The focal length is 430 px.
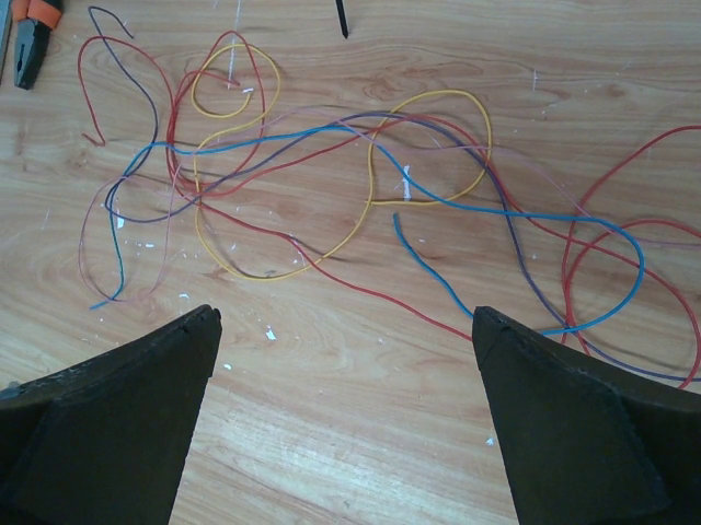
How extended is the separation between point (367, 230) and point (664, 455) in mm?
242

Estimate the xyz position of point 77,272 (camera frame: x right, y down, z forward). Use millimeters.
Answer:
(-243, 12, 380)

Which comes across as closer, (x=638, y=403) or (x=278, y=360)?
(x=638, y=403)

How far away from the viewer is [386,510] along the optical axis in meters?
0.269

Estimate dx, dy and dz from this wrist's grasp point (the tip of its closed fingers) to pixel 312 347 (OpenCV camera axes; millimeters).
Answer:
(-18, 42, 149)

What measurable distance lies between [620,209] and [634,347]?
0.079 m

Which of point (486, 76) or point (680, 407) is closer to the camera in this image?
point (680, 407)

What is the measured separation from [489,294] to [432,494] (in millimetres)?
129

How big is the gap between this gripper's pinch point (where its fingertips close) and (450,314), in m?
0.142

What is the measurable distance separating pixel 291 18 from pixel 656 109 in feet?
0.865

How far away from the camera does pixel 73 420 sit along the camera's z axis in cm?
7.3

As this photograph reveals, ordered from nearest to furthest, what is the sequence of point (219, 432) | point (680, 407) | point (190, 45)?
point (680, 407) < point (219, 432) < point (190, 45)

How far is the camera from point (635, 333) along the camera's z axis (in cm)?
23.6

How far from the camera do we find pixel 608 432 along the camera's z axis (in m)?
0.073

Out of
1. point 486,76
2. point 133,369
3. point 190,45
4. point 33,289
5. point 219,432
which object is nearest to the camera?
point 133,369

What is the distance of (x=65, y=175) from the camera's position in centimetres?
40.0

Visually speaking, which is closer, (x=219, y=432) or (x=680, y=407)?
(x=680, y=407)

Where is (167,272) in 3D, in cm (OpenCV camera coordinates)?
(-14.7, 1.1, 34.7)

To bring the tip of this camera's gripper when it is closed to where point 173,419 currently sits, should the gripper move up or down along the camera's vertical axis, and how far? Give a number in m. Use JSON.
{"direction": "down", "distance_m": 0.023}

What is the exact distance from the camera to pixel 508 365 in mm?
118

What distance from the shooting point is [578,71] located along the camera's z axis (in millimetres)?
262

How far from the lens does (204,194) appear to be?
1.127 feet

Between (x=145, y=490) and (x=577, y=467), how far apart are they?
0.094m

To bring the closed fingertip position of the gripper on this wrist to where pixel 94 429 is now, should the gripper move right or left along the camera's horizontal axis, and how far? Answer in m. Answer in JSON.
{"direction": "left", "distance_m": 0.041}

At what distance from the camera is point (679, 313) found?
23.0cm

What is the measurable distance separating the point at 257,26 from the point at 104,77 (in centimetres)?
16.5

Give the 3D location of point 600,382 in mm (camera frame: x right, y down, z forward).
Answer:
(49, 24, 82)
